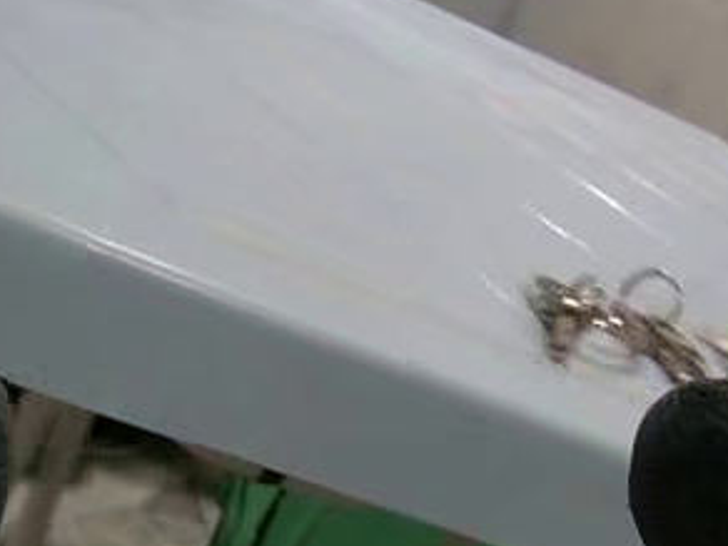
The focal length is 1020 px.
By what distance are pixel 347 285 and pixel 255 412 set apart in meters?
0.049

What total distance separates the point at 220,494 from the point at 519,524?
110.4 cm

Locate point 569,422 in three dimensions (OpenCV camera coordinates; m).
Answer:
(0.054, 0.039, 0.268)

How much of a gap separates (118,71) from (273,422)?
16.3 cm

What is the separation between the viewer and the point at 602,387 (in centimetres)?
30.0

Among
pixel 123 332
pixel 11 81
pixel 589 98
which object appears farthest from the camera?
pixel 589 98

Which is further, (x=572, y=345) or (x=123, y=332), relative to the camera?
(x=572, y=345)

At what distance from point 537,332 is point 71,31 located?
0.657ft

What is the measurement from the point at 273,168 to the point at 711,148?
0.733m

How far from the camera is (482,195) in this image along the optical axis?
1.397ft

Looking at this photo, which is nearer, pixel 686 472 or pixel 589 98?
pixel 686 472

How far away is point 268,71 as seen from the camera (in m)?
0.453

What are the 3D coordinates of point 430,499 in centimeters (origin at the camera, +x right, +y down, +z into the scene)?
(1.7, 5.9, 26.2)

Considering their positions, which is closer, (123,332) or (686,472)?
(686,472)

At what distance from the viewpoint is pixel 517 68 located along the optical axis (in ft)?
2.727

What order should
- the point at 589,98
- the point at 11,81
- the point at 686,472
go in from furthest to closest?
1. the point at 589,98
2. the point at 11,81
3. the point at 686,472

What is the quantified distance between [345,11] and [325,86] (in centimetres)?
24.3

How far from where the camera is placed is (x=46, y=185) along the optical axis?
0.238 meters

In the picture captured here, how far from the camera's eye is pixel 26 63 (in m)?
0.311

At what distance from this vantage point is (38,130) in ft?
0.878

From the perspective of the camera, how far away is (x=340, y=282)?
0.274m

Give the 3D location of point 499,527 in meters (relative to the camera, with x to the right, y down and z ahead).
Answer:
(0.036, 0.068, 0.269)

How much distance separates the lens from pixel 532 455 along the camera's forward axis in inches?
10.40
